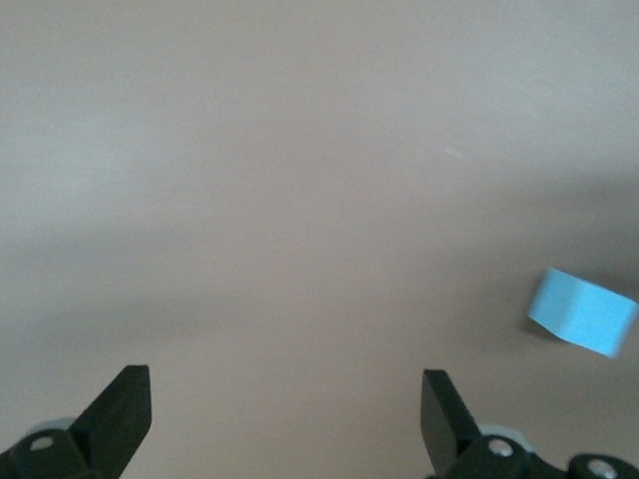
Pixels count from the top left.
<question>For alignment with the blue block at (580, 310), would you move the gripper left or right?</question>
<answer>right</answer>
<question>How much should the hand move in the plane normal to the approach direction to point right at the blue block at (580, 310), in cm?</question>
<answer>right: 27.2 and down: 5.3</answer>
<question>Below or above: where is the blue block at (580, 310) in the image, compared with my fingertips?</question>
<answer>above</answer>
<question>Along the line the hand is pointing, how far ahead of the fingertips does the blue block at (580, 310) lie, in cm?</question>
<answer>28.6</answer>
